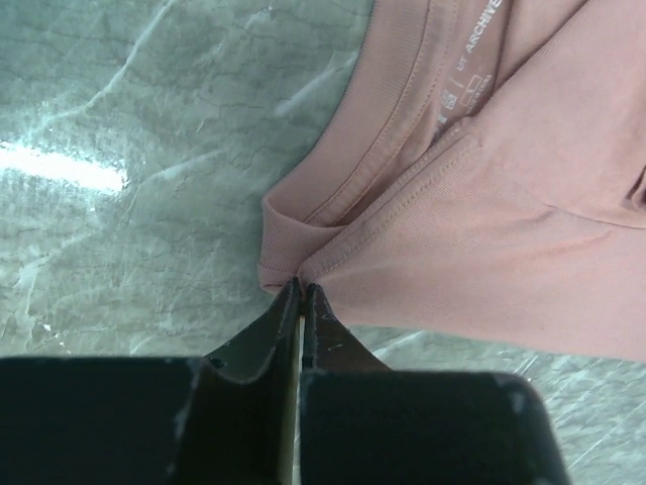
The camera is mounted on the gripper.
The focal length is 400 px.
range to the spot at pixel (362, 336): 19.3 centimetres
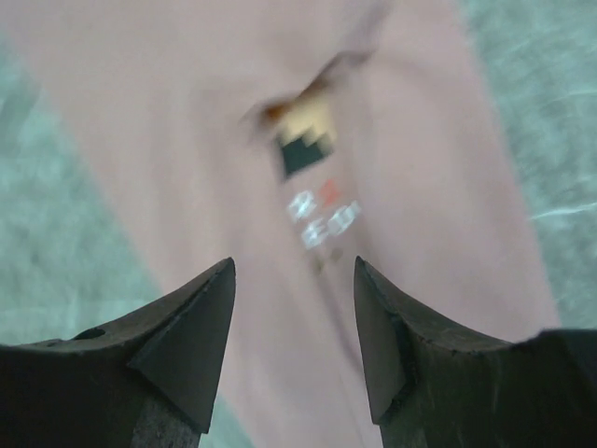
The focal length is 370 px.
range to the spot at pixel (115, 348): 6.0 centimetres
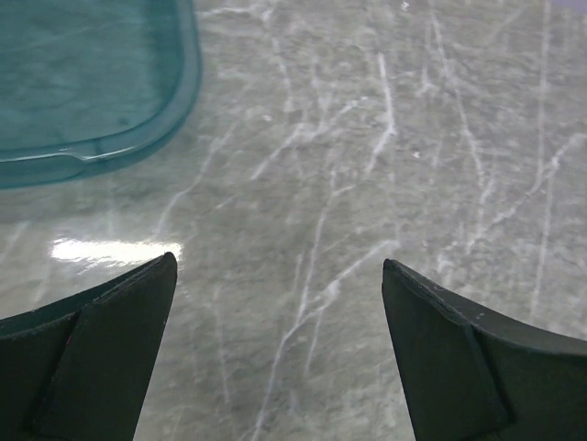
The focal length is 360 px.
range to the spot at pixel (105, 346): 9.5 centimetres
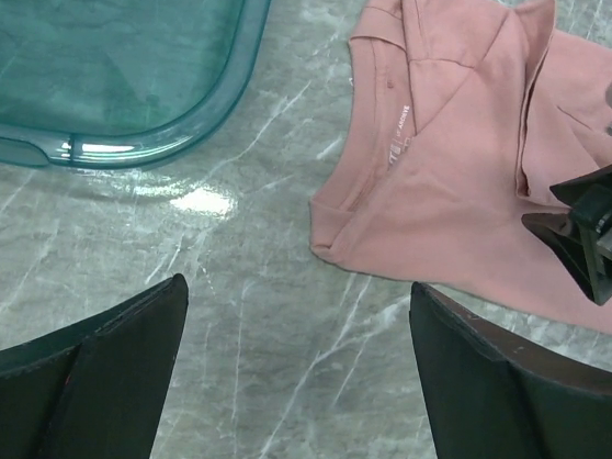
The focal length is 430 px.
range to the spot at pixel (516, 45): 33.4 centimetres
